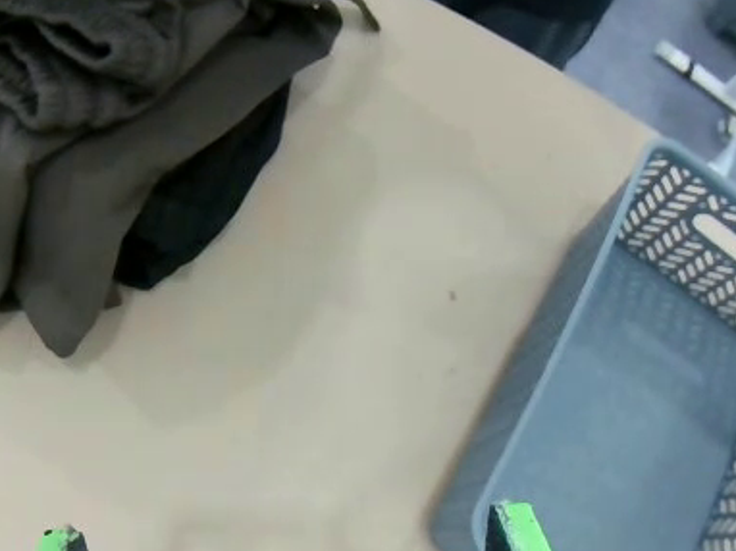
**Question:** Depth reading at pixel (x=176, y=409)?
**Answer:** 17.5 inches

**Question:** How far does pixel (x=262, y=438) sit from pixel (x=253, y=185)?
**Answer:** 7.2 inches

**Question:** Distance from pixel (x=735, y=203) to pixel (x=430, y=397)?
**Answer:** 10.1 inches

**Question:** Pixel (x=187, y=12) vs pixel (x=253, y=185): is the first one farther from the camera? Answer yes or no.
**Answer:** no

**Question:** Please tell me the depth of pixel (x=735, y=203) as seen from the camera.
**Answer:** 17.6 inches

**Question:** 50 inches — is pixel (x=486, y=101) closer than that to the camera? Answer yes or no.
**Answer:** yes

